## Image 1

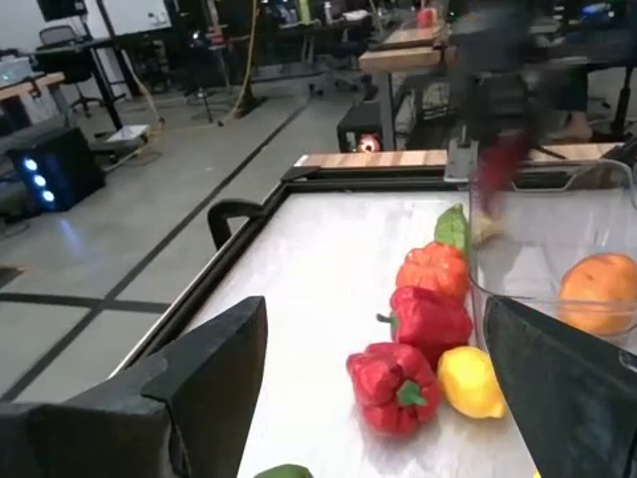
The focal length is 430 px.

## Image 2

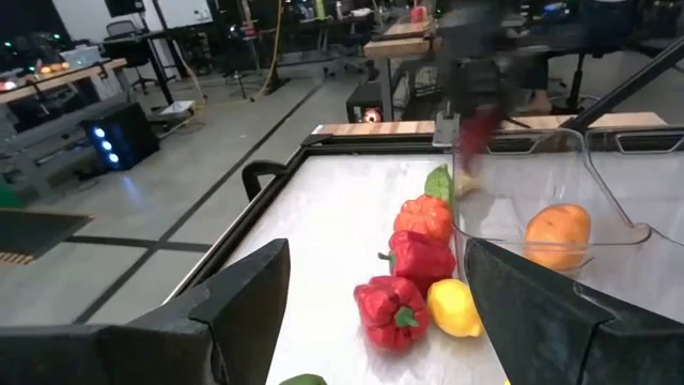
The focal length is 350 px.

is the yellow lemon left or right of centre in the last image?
Right.

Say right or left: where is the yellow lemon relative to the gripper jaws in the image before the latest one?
Right.

